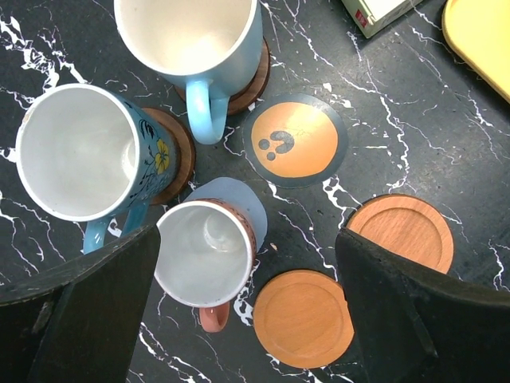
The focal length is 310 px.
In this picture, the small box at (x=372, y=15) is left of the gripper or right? right
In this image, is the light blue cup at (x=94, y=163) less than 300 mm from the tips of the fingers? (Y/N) Y
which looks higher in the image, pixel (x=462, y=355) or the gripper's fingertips the gripper's fingertips
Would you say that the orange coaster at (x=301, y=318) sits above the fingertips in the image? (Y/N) N
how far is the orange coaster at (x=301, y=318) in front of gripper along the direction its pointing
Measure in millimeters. approx. 12 mm
